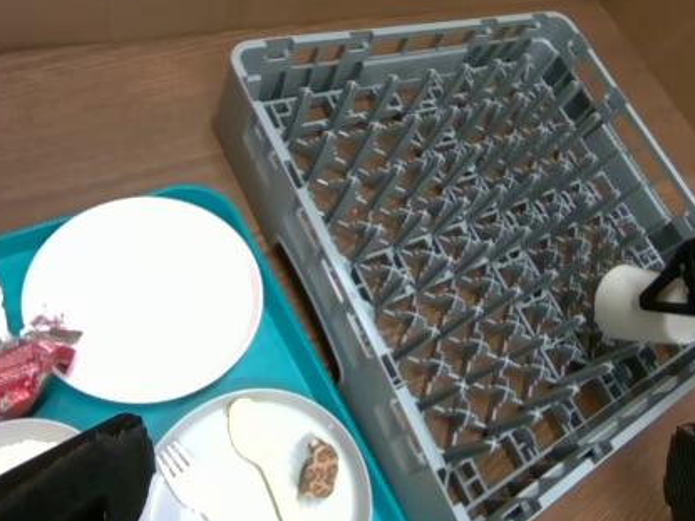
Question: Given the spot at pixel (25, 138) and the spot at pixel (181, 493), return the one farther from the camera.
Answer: My answer is the spot at pixel (25, 138).

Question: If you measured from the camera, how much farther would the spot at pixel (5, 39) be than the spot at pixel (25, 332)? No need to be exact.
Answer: Depth difference is 13 cm.

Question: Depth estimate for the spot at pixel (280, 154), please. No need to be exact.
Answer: That's 49 cm.

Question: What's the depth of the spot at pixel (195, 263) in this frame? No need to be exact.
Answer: Looks like 52 cm.

